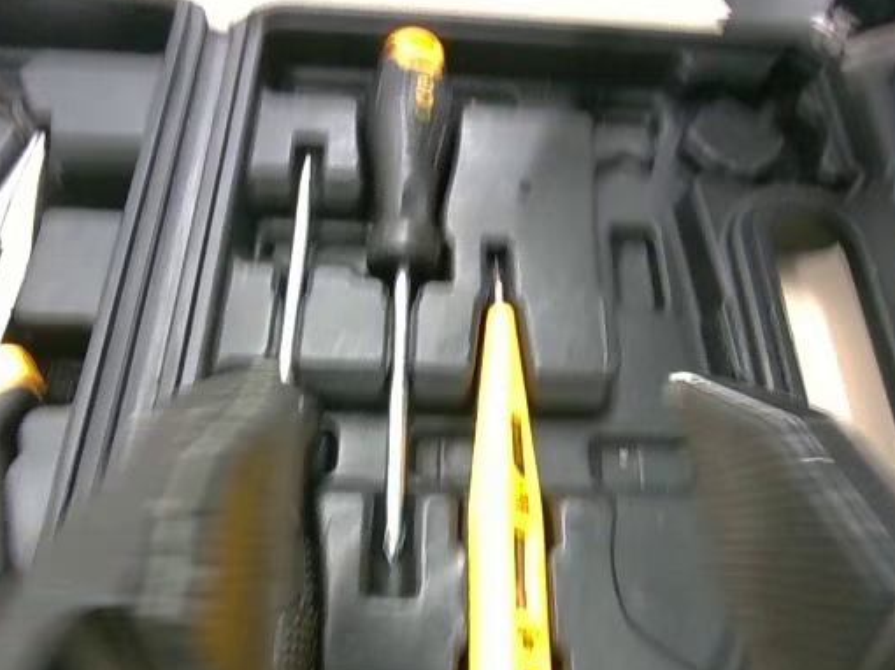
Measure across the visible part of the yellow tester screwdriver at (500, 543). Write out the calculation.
True size ~ 1.5 cm
Edge pixels: (469, 543), (544, 543)
Size in pixels = 544 - 469 = 75 px
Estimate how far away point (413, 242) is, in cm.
16.8
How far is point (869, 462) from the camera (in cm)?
6.8
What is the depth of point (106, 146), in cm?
17.9
